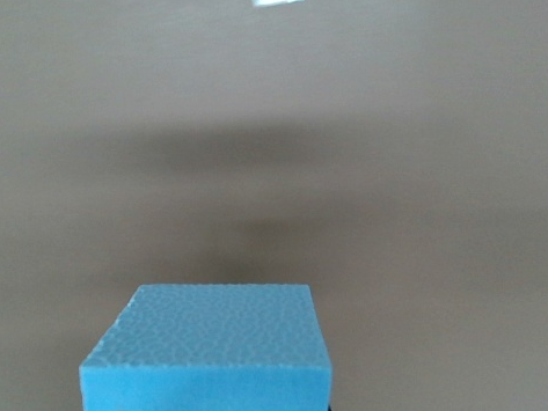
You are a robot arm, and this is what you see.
Going by depth from the camera, is the blue block @ 205,386 the nearer one relative to the spot at pixel 486,79?
yep

Does the spot at pixel 514,357 appear deeper in the image than the spot at pixel 29,189?
yep

Which is nearest the camera out of the spot at pixel 246,302 and the spot at pixel 152,232?
the spot at pixel 246,302

depth from camera for the spot at pixel 19,205
In centimetres, please.
28.4cm

From where this photo was taken, how far away is the spot at pixel 27,51? In centimetres, please.
25.7cm

Please estimate how far the spot at pixel 27,51 lies from the blue block @ 205,386. In centimetres, please.
23.9cm

